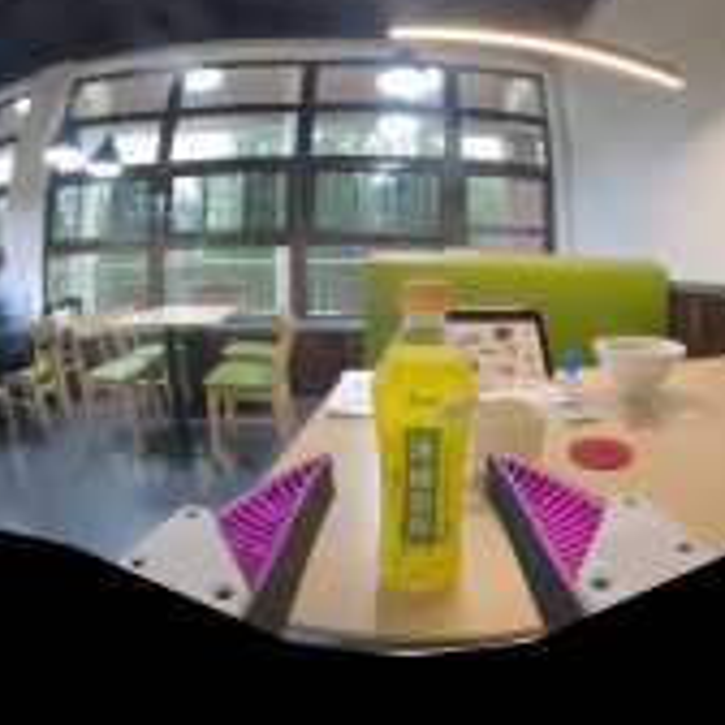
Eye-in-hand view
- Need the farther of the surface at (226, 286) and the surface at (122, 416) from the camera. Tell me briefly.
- Looks like the surface at (226, 286).
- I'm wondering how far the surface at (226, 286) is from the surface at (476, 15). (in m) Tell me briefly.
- approx 3.23 m
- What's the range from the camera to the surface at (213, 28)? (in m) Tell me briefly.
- Around 2.07 m.
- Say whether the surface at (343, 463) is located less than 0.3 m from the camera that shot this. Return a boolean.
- False
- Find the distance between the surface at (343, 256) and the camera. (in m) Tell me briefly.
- Maybe 3.16 m.
